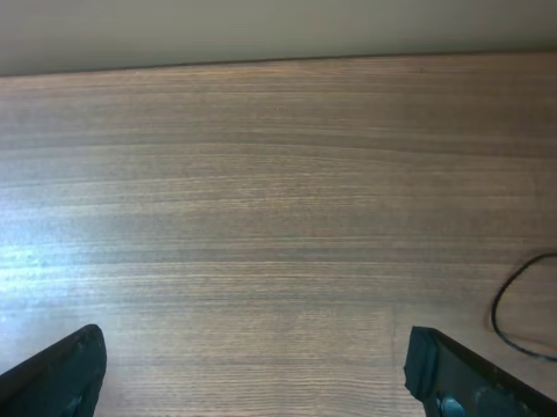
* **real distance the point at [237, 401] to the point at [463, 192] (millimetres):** 316
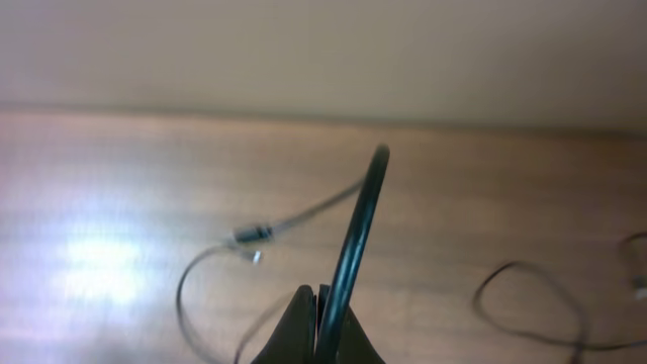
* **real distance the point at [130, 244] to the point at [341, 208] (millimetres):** 337
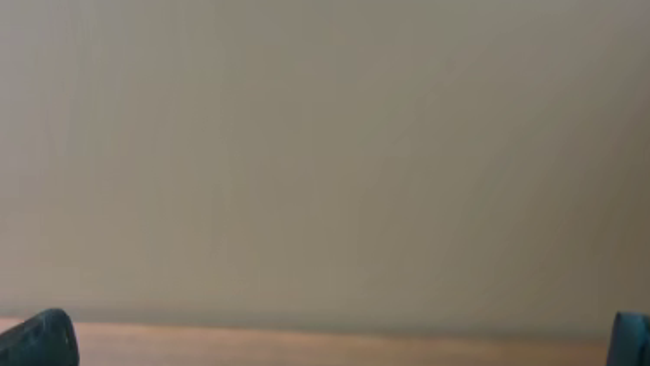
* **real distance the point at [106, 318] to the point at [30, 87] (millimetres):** 299
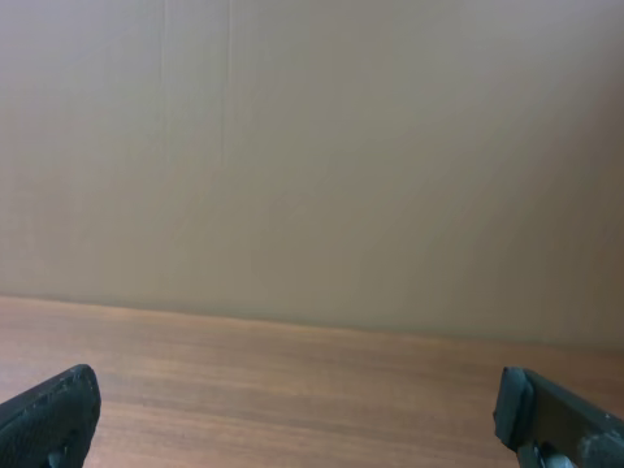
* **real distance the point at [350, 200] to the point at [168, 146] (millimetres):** 285
